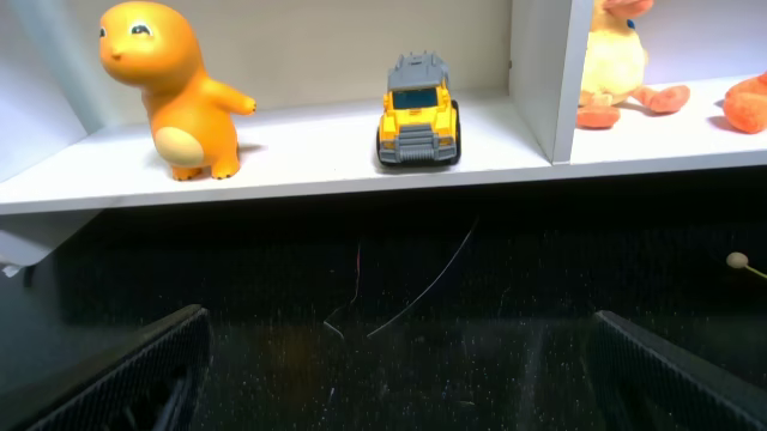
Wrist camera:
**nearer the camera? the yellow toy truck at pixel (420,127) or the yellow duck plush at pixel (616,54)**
yellow toy truck

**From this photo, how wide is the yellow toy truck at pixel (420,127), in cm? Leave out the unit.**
5.4

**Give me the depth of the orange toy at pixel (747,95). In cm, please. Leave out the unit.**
27.1

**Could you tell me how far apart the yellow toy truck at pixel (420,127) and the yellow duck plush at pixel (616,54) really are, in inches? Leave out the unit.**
7.4

